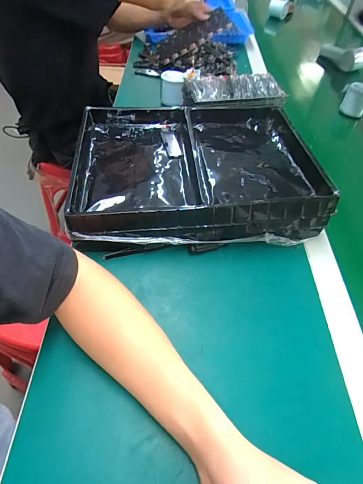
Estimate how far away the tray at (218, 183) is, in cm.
50.8
